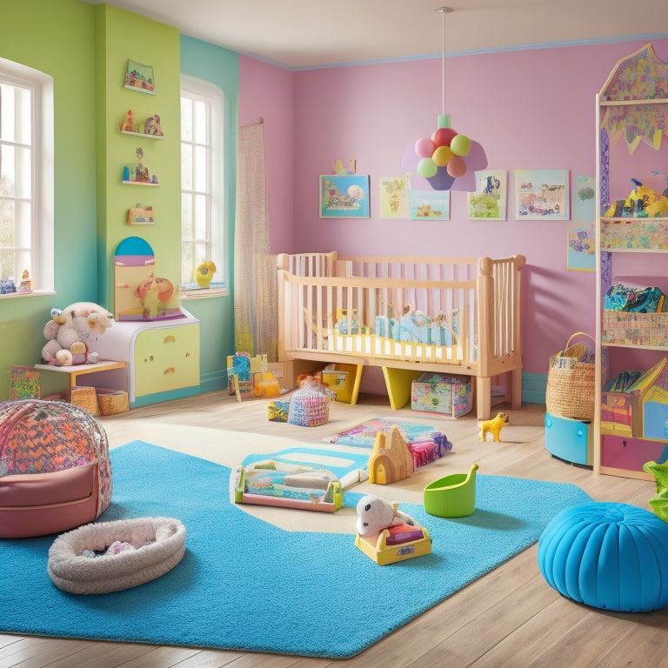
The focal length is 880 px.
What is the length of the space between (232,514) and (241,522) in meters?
0.10

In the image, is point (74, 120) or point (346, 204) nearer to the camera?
point (74, 120)

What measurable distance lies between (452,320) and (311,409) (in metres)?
1.08

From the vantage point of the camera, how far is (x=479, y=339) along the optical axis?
4.98 meters

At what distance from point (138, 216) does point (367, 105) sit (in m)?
1.95

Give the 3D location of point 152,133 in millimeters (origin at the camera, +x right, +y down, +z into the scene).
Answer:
(-1083, -1197, 5234)

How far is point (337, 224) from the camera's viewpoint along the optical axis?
253 inches

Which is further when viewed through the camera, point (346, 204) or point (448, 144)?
point (346, 204)

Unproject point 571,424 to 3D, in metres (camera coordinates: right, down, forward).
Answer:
(1.09, 0.41, 4.04)

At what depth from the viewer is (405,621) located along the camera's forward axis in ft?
7.83

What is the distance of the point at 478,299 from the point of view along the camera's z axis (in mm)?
4969

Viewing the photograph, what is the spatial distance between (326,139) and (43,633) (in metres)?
4.73

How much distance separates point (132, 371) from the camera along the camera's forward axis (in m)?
5.05

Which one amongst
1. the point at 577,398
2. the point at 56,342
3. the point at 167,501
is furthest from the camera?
the point at 56,342

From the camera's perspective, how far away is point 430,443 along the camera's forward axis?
4.11 meters

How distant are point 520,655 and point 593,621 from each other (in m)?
0.31

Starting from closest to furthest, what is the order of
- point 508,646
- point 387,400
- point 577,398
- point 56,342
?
point 508,646 → point 577,398 → point 56,342 → point 387,400

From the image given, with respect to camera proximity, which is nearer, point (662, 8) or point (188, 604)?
point (188, 604)

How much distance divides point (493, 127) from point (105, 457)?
3575 mm

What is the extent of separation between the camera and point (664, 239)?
3684 millimetres

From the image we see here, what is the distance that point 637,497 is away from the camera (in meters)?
3.50

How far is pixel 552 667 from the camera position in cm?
214

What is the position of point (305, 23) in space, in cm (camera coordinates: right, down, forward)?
(-16, -181, 511)
